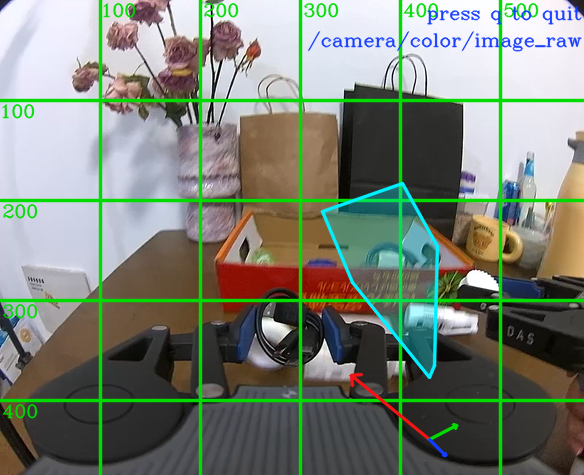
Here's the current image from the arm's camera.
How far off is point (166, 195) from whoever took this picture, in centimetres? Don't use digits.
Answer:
Sixty-three centimetres.
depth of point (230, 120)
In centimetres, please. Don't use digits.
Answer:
Fifty-seven centimetres.
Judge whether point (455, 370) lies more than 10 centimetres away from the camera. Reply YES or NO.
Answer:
NO.
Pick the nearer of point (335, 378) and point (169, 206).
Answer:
Point (335, 378).
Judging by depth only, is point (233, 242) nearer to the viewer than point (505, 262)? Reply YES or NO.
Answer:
YES.
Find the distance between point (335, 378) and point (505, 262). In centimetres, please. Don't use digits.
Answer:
Fifty-one centimetres.
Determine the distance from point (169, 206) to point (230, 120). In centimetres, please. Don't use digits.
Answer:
Twenty-six centimetres.
